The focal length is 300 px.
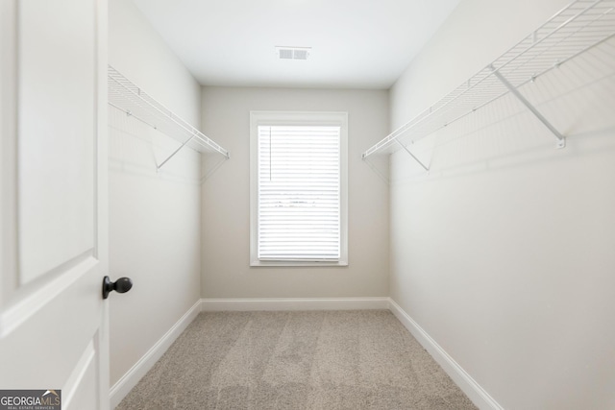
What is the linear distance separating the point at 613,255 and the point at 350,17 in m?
1.98

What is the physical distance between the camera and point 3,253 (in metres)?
0.41

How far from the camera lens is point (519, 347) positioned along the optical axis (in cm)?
141

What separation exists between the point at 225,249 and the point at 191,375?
56.1 inches

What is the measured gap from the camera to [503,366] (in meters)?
1.52

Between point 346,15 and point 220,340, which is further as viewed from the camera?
point 220,340

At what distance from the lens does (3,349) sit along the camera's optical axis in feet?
1.29

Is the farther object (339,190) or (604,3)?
(339,190)

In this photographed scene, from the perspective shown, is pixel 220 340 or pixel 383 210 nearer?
pixel 220 340

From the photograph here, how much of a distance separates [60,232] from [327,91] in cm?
312

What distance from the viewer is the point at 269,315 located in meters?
3.12

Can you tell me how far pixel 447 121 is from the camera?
205 centimetres

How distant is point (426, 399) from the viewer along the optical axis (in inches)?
70.2

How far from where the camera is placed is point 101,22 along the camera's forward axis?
81 cm

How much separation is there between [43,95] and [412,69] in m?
2.78

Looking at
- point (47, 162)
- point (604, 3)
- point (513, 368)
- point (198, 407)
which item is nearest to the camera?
point (47, 162)

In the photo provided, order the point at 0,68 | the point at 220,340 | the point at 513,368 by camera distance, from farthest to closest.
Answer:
the point at 220,340, the point at 513,368, the point at 0,68

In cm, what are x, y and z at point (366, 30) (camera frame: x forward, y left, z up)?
(223, -44, 131)

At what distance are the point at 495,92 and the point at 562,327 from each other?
112 cm

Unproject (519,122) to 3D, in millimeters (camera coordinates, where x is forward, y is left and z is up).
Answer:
(1404, -997, 389)

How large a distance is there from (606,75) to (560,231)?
582mm

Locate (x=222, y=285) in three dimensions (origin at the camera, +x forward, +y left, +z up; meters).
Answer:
(3.27, 0.93, -0.88)

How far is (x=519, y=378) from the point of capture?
1.41 meters
